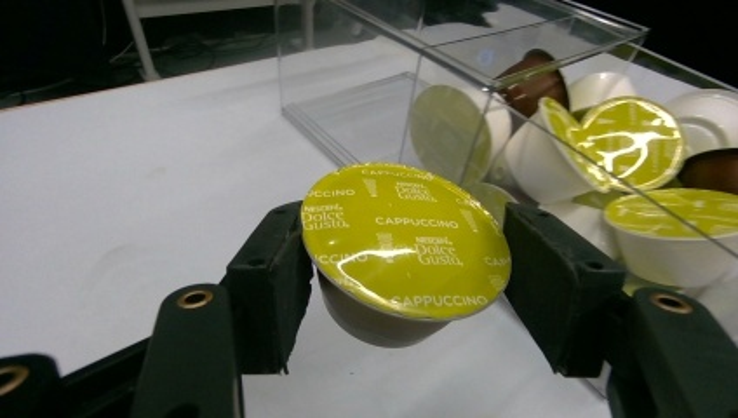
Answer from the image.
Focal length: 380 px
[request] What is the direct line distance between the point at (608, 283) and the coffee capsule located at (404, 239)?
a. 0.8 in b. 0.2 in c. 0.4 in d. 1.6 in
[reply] d. 1.6 in
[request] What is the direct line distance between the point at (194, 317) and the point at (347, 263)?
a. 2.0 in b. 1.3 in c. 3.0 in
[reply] b. 1.3 in
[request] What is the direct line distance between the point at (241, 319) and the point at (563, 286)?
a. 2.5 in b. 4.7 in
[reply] a. 2.5 in
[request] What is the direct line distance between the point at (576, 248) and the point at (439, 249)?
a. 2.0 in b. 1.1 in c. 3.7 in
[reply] b. 1.1 in
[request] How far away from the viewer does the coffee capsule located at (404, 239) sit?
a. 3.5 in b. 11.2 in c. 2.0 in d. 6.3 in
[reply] a. 3.5 in
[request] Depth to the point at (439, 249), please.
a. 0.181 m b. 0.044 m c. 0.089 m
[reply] c. 0.089 m
